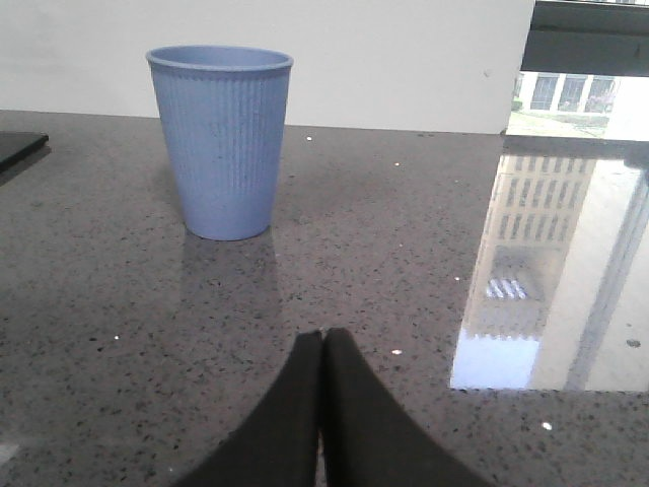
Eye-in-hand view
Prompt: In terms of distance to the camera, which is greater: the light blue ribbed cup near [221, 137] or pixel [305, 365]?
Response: The light blue ribbed cup near [221, 137].

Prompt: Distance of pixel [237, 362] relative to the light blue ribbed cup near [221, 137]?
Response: 0.125 meters.

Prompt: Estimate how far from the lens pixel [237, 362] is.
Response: 0.216 meters.

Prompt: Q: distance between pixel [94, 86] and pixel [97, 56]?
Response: 0.033 meters.

